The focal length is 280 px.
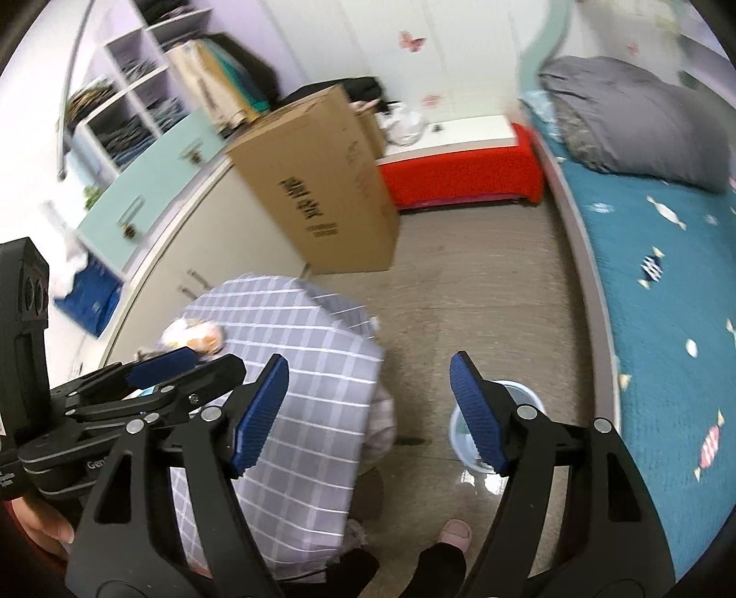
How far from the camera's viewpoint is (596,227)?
0.600 meters

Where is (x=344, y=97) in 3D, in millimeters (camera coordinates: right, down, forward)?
(-103, -762, 979)

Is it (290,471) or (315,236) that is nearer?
(290,471)

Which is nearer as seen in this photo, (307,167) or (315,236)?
(307,167)

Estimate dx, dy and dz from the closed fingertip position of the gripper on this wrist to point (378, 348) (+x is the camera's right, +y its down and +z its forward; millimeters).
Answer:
(11, 49, 236)

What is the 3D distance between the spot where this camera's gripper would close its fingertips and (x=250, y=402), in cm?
6.4

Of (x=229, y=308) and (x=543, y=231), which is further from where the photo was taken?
(x=543, y=231)

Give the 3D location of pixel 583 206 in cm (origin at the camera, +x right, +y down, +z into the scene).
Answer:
(65.5, -23.5, 66.2)

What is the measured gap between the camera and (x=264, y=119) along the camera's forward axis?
3.314ft

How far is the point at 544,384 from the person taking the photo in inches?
31.27

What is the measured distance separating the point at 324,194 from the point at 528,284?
0.908 metres

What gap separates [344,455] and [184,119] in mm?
1275

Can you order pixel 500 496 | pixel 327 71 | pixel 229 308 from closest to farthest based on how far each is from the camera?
pixel 229 308 < pixel 500 496 < pixel 327 71

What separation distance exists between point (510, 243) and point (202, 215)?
1314mm

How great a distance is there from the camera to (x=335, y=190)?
105.0cm

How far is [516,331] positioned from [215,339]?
3.186ft

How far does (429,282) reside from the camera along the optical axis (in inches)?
48.99

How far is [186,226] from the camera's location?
2.785ft

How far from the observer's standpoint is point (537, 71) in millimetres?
908

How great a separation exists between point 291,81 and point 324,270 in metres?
1.085

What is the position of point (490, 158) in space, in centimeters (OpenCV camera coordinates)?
(54.5, -56.2, 111.0)

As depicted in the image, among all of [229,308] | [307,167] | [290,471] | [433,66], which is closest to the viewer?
[290,471]

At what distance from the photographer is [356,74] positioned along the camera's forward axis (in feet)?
3.946

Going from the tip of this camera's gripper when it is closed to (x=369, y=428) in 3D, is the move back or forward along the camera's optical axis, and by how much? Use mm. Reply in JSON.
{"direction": "forward", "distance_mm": 205}

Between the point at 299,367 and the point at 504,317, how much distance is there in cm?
89.3

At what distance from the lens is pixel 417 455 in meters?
0.818

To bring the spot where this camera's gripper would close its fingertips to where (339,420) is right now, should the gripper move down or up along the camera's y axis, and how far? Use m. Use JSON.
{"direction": "down", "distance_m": 0.120}
